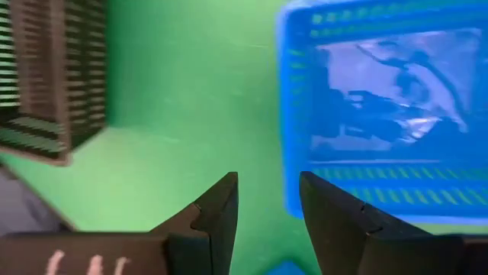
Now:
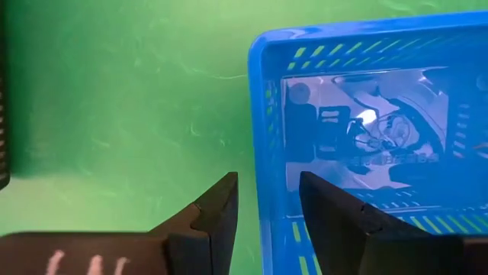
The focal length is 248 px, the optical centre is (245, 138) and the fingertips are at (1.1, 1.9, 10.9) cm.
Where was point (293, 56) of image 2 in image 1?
[312, 23]
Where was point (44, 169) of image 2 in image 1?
[129, 122]
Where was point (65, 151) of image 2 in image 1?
[144, 107]
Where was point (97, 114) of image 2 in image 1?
[166, 79]
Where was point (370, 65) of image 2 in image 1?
[392, 29]
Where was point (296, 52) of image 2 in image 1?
[316, 18]
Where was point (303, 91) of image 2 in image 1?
[328, 57]
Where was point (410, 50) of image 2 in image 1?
[429, 12]
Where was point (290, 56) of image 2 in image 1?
[310, 24]
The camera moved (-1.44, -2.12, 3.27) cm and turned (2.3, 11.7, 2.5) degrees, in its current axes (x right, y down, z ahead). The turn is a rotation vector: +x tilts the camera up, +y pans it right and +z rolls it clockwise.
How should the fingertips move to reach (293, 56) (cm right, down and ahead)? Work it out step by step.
Match in image 1: (312, 23)
Lens distortion: small
With the camera's turn undone = (312, 23) rotated by (-2.3, -11.7, -2.5) degrees = (255, 37)
Shift in x = 255 - 293 = -38 px
Pixels from centre = 255 - 245 = 10 px
Depth = (focal length · move right - pixels from centre · move ahead) / shift = (248 · (-1.44) - 10 · 3.27) / (-38) = (-357.12 - 32.7) / (-38) = -389.82 / (-38) = 10.3 cm
Right of the camera = (x - centre x) · depth / focal length = (293 - 245) · 10.3 / 248 = 2.0 cm
Down from the camera = (y - centre y) · depth / focal length = (56 - 138) · 10.3 / 248 = -3.4 cm
From the fingertips = (right, down, depth) - fingertips = (2.0, -3.4, 10.3) - (1.1, 1.9, 10.9) = (0.9, -5.3, -0.6) cm
Would the fingertips close on that exact spot? no
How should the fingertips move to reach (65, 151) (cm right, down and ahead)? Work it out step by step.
Match in image 1: (144, 107)
Lens distortion: small
With the camera's turn undone = (144, 107) rotated by (-2.3, -11.7, -2.5) degrees = (78, 120)
Shift in y = 120 - 151 = -31 px
Pixels from centre = 120 - 138 = -18 px
Depth = (focal length · move down - pixels from centre · move ahead) / shift = (248 · (-2.12) - (-18) · 3.27) / (-31) = (-525.76 - (-58.86)) / (-31) = -466.9 / (-31) = 15.1 cm
Right of the camera = (x - centre x) · depth / focal length = (65 - 245) · 15.1 / 248 = -11.0 cm
Down from the camera = (y - centre y) · depth / focal length = (151 - 138) · 15.1 / 248 = 0.8 cm
From the fingertips = (right, down, depth) - fingertips = (-11.0, 0.8, 15.1) - (1.1, 1.9, 10.9) = (-12.1, -1.1, 4.2) cm
Would the fingertips close on that exact spot? no
